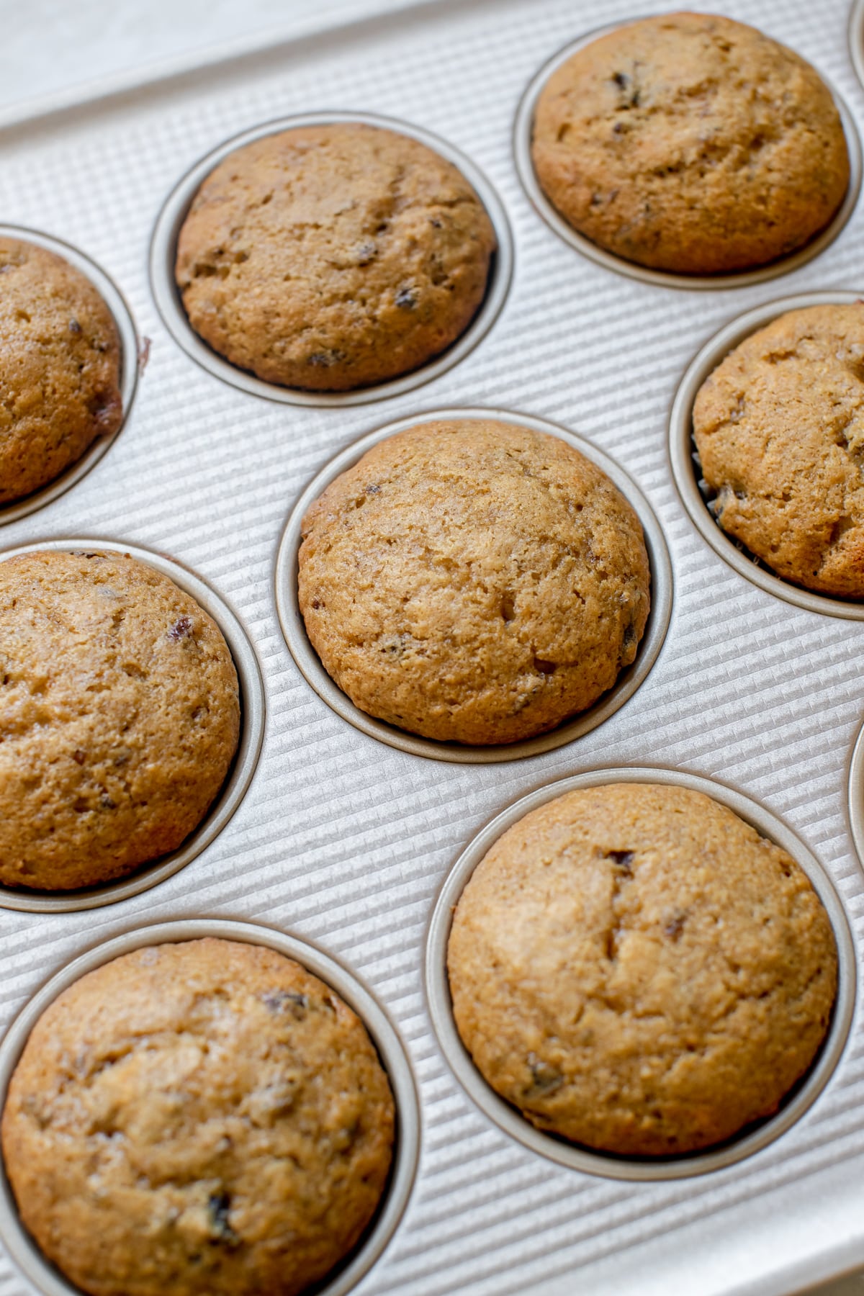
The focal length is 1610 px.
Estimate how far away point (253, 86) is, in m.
0.341
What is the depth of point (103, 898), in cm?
27.7
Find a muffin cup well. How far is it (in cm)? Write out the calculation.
Pixel: (612, 1159)
Endpoints: (429, 965), (852, 1011)
Size in pixels = sqrt((852 - 429)**2 + (1011 - 965)**2) = 425 px
Physical size ~ 7.1 cm
Depth = focal length * physical size / size in pixels = 1610 * 7.1 / 425 = 26.9 cm
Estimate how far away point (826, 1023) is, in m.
0.269
